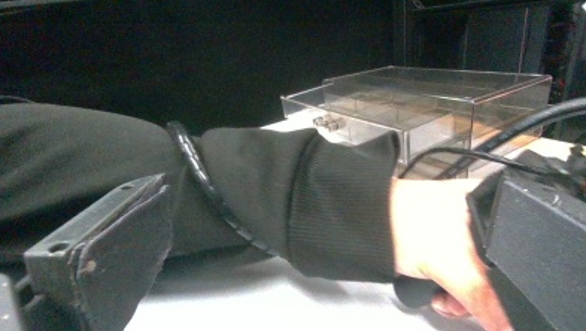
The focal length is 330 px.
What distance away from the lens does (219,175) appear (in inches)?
8.21

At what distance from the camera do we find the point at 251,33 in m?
0.896

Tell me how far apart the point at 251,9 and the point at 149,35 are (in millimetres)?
276

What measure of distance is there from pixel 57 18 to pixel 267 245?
756mm

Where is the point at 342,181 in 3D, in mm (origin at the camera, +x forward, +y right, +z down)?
(195, 30, 9)

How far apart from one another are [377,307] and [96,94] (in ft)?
2.528

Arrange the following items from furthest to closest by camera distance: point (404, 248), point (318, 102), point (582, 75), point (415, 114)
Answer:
point (582, 75) → point (318, 102) → point (415, 114) → point (404, 248)

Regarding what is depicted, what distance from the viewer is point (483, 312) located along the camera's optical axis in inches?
6.33

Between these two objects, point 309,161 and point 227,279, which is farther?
point 227,279

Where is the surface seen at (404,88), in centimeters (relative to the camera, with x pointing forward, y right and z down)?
(47.9, 16.6, -11.4)

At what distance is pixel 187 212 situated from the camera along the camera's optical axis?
0.212 meters

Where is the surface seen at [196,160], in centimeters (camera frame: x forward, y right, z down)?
(21.0, -6.2, -0.3)

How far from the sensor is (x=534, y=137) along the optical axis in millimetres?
350

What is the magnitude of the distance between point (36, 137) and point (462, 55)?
149.8 cm

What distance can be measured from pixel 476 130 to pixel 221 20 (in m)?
0.735

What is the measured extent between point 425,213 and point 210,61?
79.2cm

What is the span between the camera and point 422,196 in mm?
190

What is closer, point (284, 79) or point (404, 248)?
point (404, 248)

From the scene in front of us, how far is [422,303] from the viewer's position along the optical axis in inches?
8.00

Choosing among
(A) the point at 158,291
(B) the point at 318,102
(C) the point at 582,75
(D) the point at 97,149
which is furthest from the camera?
(C) the point at 582,75

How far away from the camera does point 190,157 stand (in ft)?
0.688

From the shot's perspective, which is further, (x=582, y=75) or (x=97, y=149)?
(x=582, y=75)

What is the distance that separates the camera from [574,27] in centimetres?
126.2
